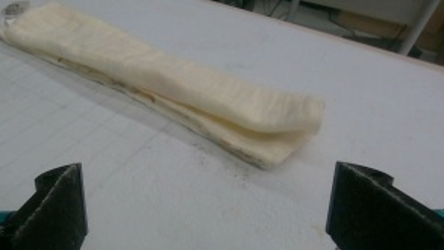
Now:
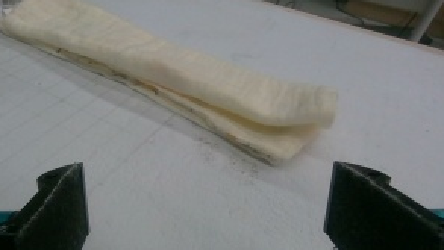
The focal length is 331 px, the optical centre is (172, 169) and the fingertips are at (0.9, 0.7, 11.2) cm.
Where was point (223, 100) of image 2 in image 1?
[217, 108]
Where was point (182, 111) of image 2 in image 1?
[177, 118]
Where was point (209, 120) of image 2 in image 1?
[204, 127]
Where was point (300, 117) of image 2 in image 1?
[290, 124]
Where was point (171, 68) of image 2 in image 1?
[168, 78]
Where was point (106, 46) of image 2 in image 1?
[106, 56]
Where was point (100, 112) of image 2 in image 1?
[100, 119]
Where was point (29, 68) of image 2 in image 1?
[31, 77]
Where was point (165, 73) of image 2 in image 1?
[162, 82]
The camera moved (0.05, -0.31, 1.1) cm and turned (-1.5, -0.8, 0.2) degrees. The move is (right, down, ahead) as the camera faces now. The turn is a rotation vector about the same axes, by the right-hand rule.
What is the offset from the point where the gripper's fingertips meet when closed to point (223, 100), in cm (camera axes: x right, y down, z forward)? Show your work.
In image 1: (217, 108)
Lens distortion: small
With the camera's turn undone = (217, 108) rotated by (1.5, 0.8, -0.2) degrees = (222, 99)
Disparity in x = 222 - 223 = -1 px, too small to triangulate
Depth ≈ 22.3 cm
Right of the camera = (x - centre x) × depth / focal length = (223 - 172) × 22.3 / 331 = 3.4 cm
Down from the camera = (y - centre y) × depth / focal length = (100 - 169) × 22.3 / 331 = -4.6 cm
From the fingertips = (right, down, depth) - fingertips = (3.4, -4.6, 22.3) - (0.9, 0.7, 11.2) = (2.5, -5.3, 11.1) cm
If I closed now, would that point be between the fingertips? no
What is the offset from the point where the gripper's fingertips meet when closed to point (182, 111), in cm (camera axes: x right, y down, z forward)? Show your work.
In image 1: (177, 118)
Lens distortion: small
With the camera's turn undone = (177, 118) rotated by (1.5, 0.8, -0.2) degrees = (181, 109)
Disparity in y = 109 - 111 = -2 px, too small to triangulate
Depth ≈ 24.6 cm
Right of the camera = (x - centre x) × depth / focal length = (182 - 172) × 24.6 / 331 = 0.7 cm
Down from the camera = (y - centre y) × depth / focal length = (111 - 169) × 24.6 / 331 = -4.3 cm
From the fingertips = (right, down, depth) - fingertips = (0.7, -4.3, 24.6) - (0.9, 0.7, 11.2) = (-0.2, -5.0, 13.4) cm
If I closed now, would that point be between the fingertips? no
